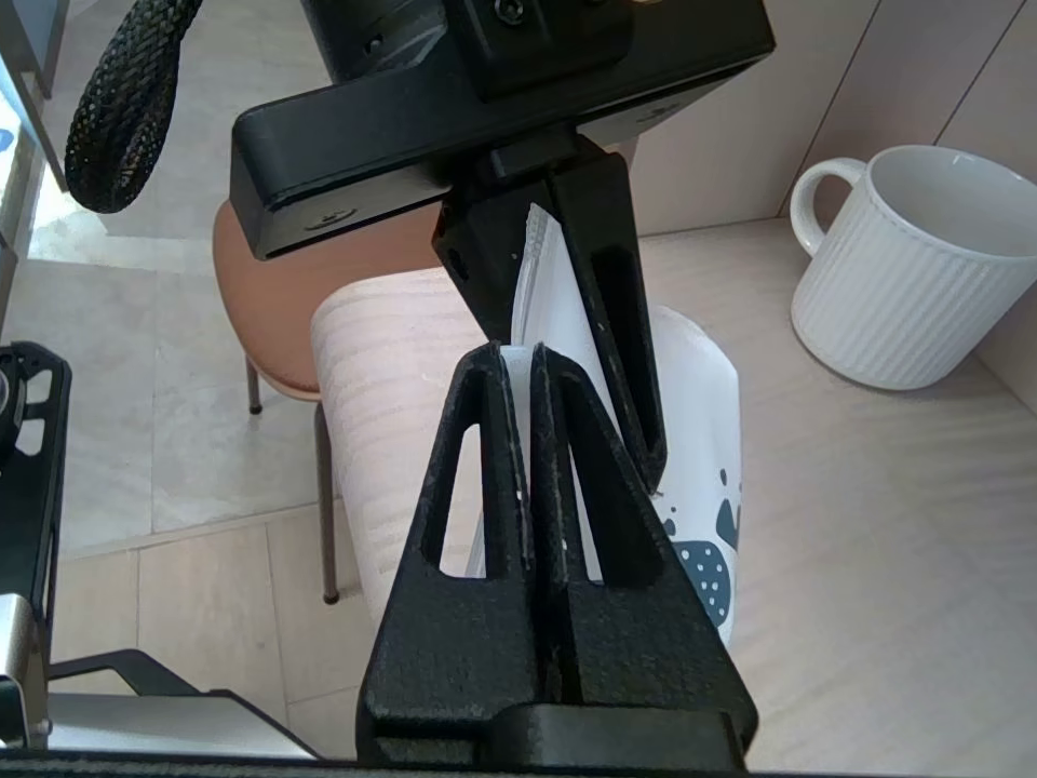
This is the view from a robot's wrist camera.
Would you say the ribbed white mug at x=960, y=260 is wider than 5 cm?
Yes.
Guess how far the ribbed white mug at x=960, y=260 is from the lens. (Unit: centimeters) No need to be exact. Number only.
30
